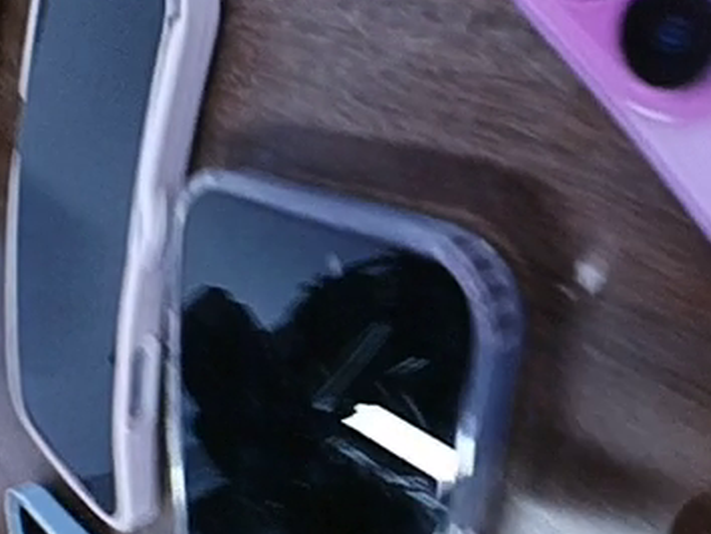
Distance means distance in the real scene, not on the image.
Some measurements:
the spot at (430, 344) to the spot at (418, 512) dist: 3.1 cm
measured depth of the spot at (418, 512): 11.0 cm
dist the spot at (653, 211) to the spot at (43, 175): 15.8 cm
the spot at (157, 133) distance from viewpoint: 13.8 cm
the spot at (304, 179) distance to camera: 13.0 cm
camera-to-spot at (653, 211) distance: 8.9 cm
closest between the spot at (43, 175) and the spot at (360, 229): the spot at (360, 229)
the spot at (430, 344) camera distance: 10.3 cm
